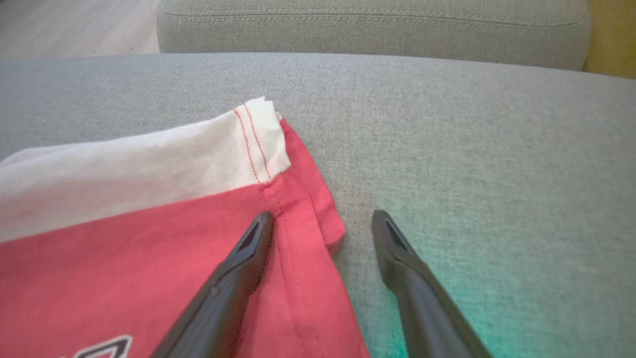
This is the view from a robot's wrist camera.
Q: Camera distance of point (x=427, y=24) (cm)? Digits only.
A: 24.9
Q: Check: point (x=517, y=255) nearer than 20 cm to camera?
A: yep
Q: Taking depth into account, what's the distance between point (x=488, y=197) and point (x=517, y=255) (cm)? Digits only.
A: 2.8
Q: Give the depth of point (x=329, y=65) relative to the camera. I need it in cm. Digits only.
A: 17.5
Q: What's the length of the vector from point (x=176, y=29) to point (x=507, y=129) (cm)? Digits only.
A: 37.5
